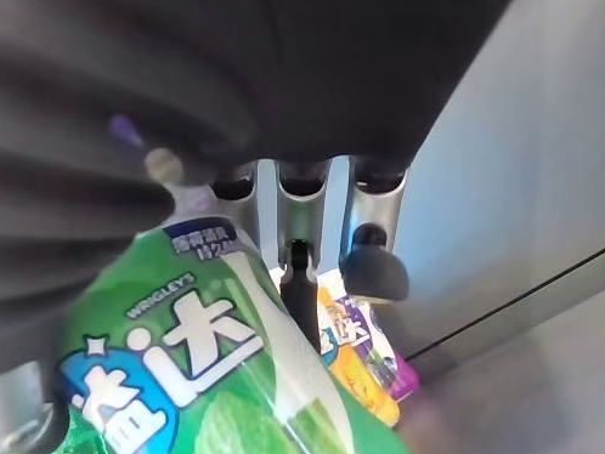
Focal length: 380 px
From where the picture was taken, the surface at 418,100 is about 8.6 centimetres away.
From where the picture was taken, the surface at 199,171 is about 8.4 centimetres away.
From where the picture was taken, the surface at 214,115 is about 7.2 centimetres away.
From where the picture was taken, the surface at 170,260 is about 10.2 centimetres away.
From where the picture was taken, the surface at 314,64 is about 7.4 centimetres away.
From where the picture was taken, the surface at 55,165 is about 6.5 centimetres away.
